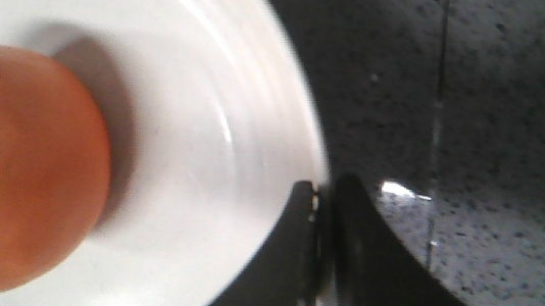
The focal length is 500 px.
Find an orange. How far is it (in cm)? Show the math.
Pixel: (53, 132)
Edges: (55, 61), (55, 265)
Apparent span = 265 - 61 = 204 px
True span ~ 6.4 cm
Distance = focal length * true span / apparent span = 500 * 6.4 / 204 = 15.7 cm
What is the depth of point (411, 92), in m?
0.183
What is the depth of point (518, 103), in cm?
17.5
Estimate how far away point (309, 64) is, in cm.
19.0
